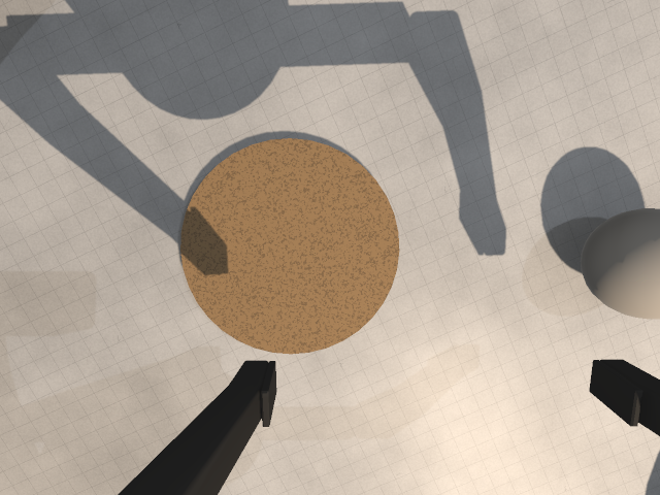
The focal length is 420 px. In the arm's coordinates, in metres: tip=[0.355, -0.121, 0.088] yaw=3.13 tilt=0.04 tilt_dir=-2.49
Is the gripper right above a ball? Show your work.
Ball: at (651, 263)
Where the gripper would land: (402, 326)
Error right in the image ~ 0.078 m
Error up in the image ~ 0.036 m
Image right, in the arm's axes = (cos(yaw), sin(yaw)) = (cos(3.13), sin(3.13)) = (-1.000, 0.012)
Image up, in the arm's axes = (-sin(yaw), cos(yaw)) = (-0.012, -1.000)
Move = error right * image right + error up * image up = 0.078 * (-1.000, 0.012) + 0.036 * (-0.012, -1.000) = (-0.078, -0.035) m
Goal = tip + move = (0.355, -0.121) + (-0.078, -0.035) = (0.277, -0.156) m
Length of the move = sqrt((-0.078)**2 + (-0.035)**2) = 0.085 m
Lined up (within 0.02 m)? 0.085 >= 0.02, so no
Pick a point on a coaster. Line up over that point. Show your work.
Coaster: at (290, 245)
Where the gripper would land: (402, 326)
Error right in the image ~ -0.049 m
Error up in the image ~ 0.038 m
Image right, in the arm's axes = (cos(yaw), sin(yaw)) = (cos(3.13), sin(3.13)) = (-1.000, 0.012)
Image up, in the arm's axes = (-sin(yaw), cos(yaw)) = (-0.012, -1.000)
Move = error right * image right + error up * image up = -0.049 * (-1.000, 0.012) + 0.038 * (-0.012, -1.000) = (0.049, -0.039) m
Goal = tip + move = (0.355, -0.121) + (0.049, -0.039) = (0.404, -0.160) m
Length of the move = sqrt(0.049**2 + (-0.039)**2) = 0.063 m
Lined up already (within 0.02 m)? 0.063 >= 0.02, so no
